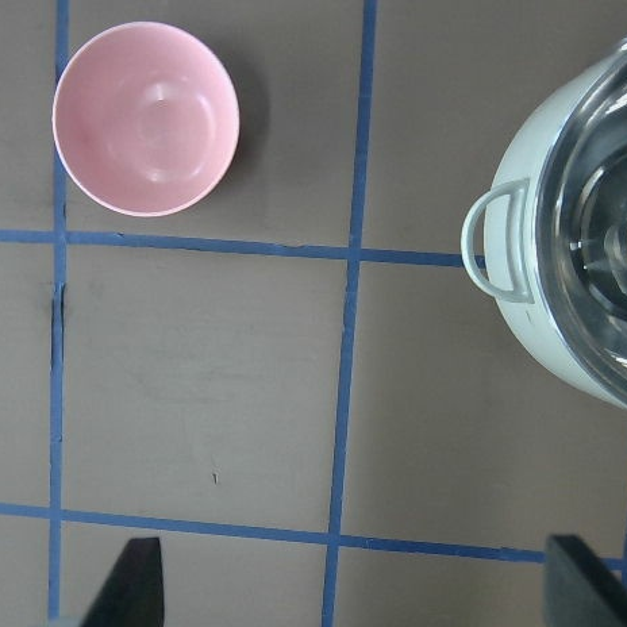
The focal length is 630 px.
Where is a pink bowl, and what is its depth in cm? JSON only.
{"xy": [145, 118], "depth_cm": 48.7}
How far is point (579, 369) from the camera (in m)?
0.371
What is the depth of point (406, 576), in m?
0.523
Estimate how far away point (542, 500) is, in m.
0.507
